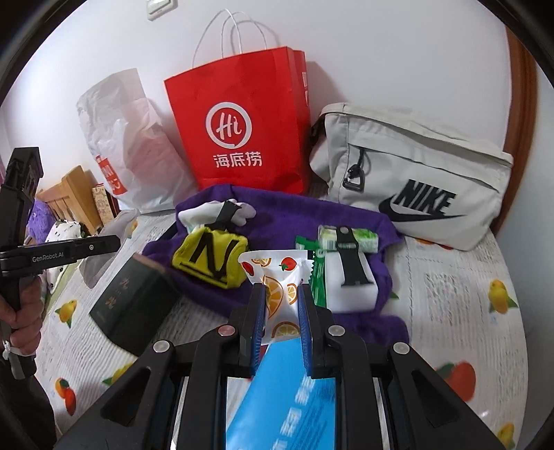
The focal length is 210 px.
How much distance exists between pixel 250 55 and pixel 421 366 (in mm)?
361

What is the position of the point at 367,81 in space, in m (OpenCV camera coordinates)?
(0.162, -0.289, 0.300)

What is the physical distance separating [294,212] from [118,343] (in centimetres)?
32.5

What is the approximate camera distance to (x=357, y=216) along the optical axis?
0.307m

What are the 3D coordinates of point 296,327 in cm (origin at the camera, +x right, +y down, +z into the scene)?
(0.9, 5.3, 11.4)

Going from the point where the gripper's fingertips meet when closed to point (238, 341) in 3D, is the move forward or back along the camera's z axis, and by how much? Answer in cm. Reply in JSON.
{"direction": "back", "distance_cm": 5.6}

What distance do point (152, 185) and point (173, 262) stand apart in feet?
0.660

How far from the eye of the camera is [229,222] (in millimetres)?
309

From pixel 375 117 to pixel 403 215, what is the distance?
144 mm

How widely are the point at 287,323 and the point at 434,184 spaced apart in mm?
267

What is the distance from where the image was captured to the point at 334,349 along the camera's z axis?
0.233 ft

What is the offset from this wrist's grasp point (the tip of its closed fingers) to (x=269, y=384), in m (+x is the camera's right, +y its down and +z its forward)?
(-0.010, 0.079, 0.006)

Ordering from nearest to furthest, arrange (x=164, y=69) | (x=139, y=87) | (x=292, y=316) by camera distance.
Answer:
(x=292, y=316) → (x=139, y=87) → (x=164, y=69)

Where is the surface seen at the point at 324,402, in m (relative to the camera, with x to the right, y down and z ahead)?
(0.032, 0.122, 0.118)

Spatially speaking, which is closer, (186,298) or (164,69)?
(186,298)

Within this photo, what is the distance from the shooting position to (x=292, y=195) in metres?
0.349

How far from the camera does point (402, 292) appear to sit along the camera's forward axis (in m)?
0.236

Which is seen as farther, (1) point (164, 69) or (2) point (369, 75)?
(1) point (164, 69)

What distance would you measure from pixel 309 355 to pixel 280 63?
32.6 centimetres

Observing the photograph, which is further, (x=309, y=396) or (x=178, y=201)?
(x=178, y=201)

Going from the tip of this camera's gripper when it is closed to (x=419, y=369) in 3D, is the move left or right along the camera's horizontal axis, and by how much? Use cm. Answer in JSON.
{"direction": "right", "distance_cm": 4.5}

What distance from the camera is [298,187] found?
36.9 centimetres

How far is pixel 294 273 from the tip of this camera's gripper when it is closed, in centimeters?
1.5

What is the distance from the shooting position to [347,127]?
0.264 metres

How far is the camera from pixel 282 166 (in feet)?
1.131

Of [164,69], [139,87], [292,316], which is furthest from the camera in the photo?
[164,69]

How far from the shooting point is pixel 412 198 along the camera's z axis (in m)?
0.254
